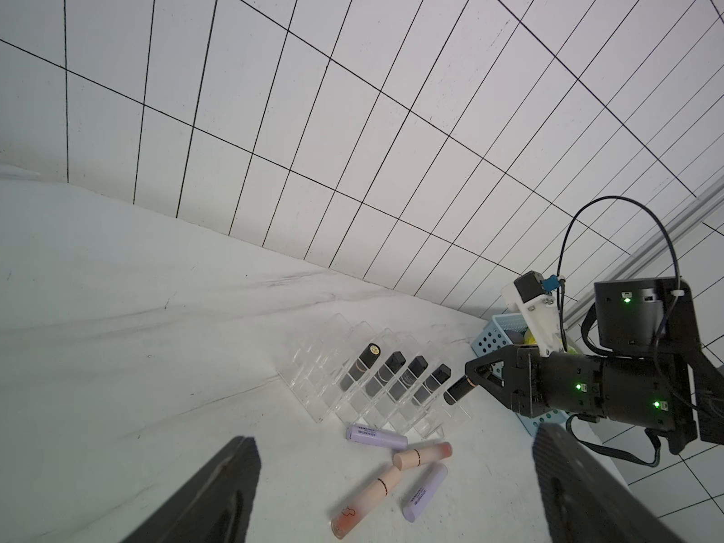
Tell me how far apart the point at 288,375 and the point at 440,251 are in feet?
1.243

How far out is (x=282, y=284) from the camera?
0.493 metres

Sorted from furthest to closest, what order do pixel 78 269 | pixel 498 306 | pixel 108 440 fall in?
pixel 498 306, pixel 78 269, pixel 108 440

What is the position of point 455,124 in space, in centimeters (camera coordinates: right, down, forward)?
(14.8, -21.5, 47.1)

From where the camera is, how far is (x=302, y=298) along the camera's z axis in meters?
0.494

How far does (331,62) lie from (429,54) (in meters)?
0.132

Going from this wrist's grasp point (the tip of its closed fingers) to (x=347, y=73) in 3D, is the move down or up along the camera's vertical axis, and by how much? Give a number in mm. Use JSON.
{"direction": "up", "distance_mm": 296}

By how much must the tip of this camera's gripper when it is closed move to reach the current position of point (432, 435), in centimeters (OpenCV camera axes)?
(9.6, 16.8, 33.4)

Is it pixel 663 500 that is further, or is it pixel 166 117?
pixel 663 500

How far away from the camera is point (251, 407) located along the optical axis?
33.9 centimetres

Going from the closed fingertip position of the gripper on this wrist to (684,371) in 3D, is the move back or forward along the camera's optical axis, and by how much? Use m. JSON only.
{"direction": "forward", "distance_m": 0.114}

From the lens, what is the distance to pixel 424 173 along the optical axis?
51.4cm

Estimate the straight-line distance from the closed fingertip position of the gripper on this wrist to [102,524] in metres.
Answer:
0.270

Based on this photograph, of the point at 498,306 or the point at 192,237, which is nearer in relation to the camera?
the point at 192,237

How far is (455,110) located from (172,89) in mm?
380

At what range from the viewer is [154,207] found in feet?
1.532

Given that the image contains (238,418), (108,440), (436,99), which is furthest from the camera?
(436,99)

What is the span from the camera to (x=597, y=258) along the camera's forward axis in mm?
692

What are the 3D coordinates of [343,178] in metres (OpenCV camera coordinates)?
(-0.027, -0.140, 0.498)

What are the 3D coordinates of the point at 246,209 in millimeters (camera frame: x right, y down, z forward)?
(-180, -91, 491)

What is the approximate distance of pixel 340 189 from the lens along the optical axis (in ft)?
1.663

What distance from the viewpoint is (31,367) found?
0.278 metres

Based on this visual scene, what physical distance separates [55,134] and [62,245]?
13.7 cm

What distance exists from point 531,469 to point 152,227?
674mm

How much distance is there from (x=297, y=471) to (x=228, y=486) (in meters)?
0.278

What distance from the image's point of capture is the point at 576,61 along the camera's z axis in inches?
17.15
